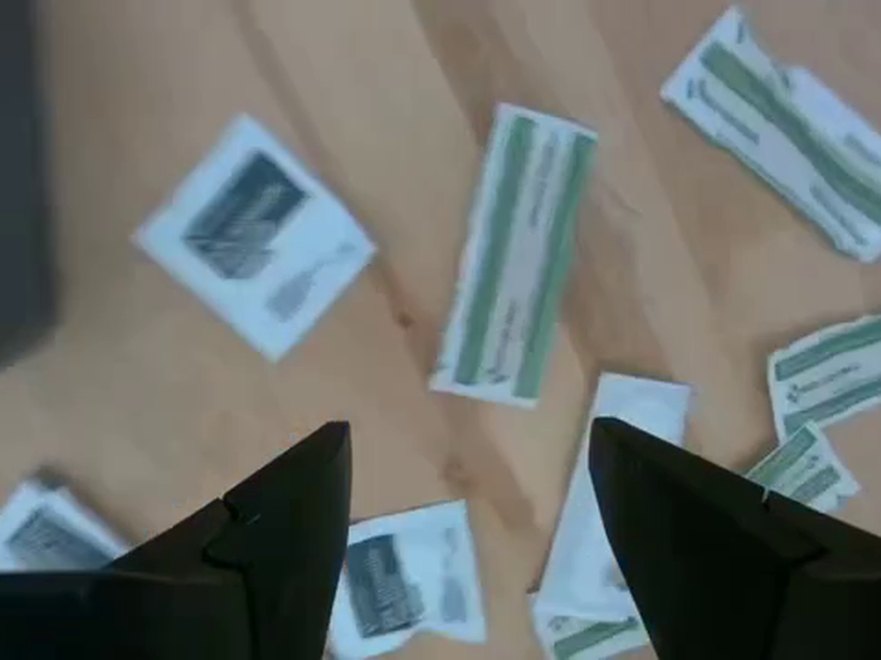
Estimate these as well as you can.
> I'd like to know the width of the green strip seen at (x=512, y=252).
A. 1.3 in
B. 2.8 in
A
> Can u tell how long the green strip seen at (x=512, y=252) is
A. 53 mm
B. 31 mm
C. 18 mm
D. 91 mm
D
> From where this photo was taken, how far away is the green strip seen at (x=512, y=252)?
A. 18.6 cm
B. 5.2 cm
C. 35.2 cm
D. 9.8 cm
A
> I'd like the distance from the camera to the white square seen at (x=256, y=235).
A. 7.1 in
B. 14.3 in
A
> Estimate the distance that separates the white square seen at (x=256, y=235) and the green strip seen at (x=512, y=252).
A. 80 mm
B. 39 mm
A
